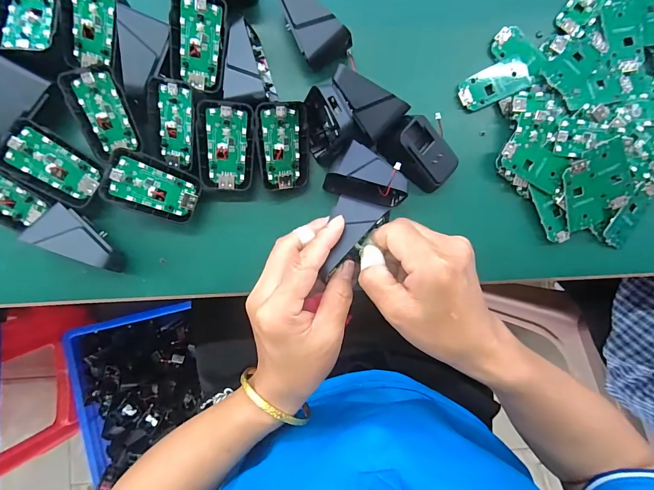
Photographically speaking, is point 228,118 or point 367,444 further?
point 228,118

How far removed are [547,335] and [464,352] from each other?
0.60 metres

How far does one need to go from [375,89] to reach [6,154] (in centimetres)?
29.2

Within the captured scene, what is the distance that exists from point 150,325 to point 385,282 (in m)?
0.83

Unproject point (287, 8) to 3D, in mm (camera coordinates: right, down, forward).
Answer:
(-32, -192, 287)

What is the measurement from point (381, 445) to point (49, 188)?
32.6 cm

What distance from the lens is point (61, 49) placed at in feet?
0.94

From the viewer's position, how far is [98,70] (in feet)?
0.90

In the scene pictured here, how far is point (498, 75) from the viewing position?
32.2cm

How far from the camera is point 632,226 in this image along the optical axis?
13.25 inches

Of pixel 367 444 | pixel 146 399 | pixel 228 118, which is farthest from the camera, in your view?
pixel 146 399

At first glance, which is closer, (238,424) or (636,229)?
(238,424)

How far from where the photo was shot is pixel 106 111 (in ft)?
0.94

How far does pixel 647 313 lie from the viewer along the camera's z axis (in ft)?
1.60

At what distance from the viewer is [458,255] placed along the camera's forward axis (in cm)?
22.5

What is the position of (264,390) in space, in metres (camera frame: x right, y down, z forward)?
(-0.046, 0.107, 0.261)

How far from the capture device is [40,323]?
0.83 meters

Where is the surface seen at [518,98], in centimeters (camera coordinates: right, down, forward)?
(17.3, -13.3, 32.0)

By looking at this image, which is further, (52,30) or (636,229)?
(636,229)

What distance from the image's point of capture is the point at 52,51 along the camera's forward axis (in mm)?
282

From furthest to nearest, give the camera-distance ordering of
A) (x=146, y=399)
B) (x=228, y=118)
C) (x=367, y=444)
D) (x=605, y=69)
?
1. (x=146, y=399)
2. (x=605, y=69)
3. (x=228, y=118)
4. (x=367, y=444)

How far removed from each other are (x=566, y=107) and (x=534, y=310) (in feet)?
1.72

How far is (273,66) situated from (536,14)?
9.80 inches
